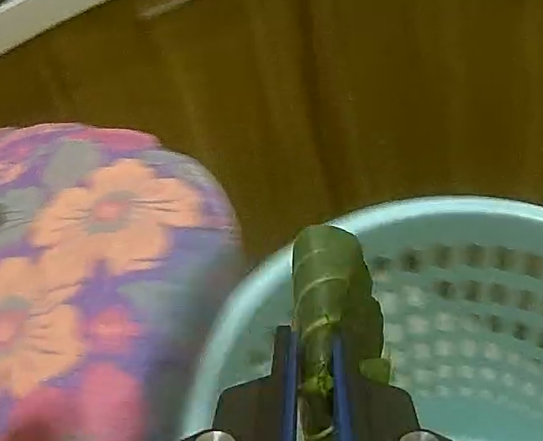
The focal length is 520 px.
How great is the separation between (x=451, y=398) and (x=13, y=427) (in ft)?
1.122

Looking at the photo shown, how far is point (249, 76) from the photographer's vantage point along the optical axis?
76.8 cm

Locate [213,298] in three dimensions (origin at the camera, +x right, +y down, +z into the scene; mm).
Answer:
(-31, 42, 278)

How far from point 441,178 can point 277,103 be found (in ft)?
0.979

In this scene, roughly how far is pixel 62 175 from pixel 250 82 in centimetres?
46.7

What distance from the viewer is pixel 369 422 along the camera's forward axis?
0.283ft

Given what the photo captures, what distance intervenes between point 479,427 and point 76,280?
34.7 cm

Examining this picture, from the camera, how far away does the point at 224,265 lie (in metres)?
0.290

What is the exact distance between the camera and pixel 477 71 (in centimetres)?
63.7

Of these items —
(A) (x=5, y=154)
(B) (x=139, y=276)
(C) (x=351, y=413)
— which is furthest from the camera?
(A) (x=5, y=154)

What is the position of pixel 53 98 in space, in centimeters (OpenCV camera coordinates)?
(-28.4, -15.6, 61.8)

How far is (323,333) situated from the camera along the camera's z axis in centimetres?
11.4

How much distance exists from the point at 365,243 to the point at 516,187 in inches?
18.77

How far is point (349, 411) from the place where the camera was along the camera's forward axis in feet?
0.293

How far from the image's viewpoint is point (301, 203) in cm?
93.4

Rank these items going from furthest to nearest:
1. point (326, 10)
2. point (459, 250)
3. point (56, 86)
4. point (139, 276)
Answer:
point (326, 10) > point (56, 86) > point (459, 250) > point (139, 276)

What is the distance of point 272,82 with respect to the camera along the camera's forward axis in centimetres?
79.4

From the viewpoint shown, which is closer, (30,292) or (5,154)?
(30,292)

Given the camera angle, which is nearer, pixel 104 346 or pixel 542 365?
pixel 104 346

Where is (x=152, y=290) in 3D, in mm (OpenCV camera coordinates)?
(-58, 34, 246)

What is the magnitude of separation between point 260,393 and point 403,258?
253 mm

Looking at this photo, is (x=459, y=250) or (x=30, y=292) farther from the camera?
(x=459, y=250)

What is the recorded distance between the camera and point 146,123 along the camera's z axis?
70.9 centimetres
